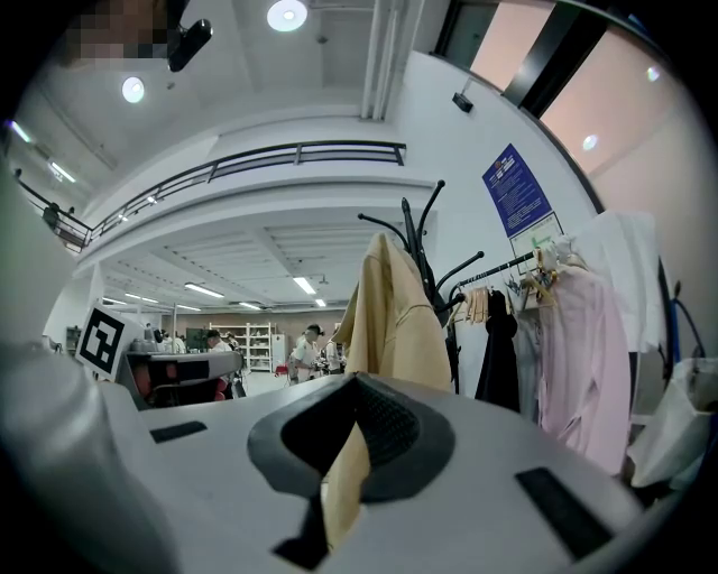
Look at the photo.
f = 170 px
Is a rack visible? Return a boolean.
True
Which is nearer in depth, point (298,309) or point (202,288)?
Point (202,288)
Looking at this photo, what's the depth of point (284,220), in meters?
1.46 m
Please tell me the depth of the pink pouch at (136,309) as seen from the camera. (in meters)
No pink pouch in this image
